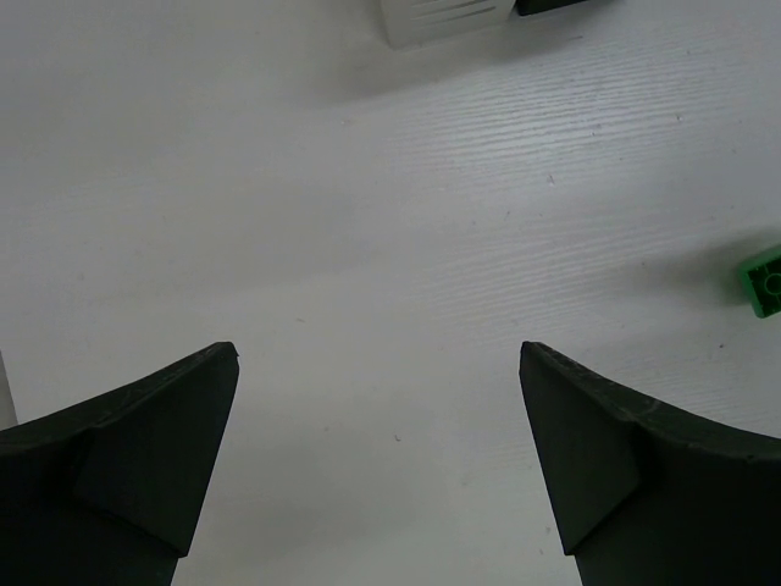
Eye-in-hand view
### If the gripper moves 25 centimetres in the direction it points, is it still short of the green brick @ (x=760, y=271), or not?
nope

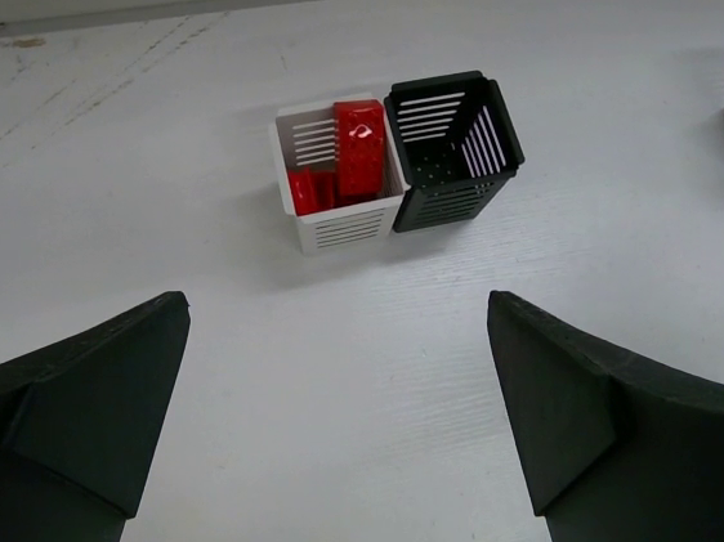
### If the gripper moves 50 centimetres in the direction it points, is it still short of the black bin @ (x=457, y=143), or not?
nope

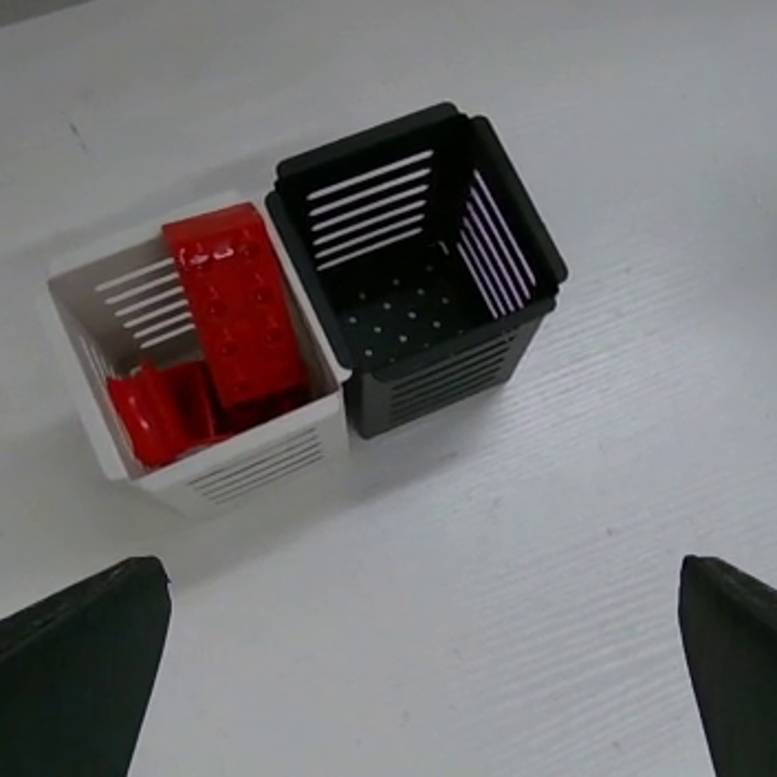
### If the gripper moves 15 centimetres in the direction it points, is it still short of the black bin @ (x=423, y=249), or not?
yep

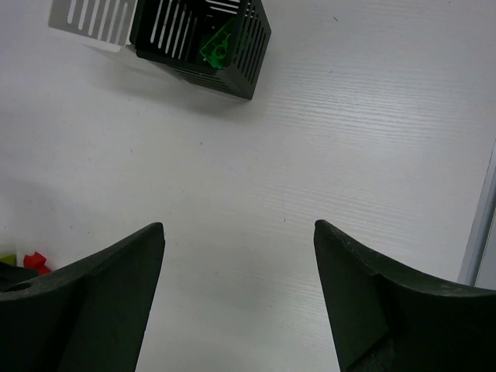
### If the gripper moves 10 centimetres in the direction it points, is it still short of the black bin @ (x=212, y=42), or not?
yep

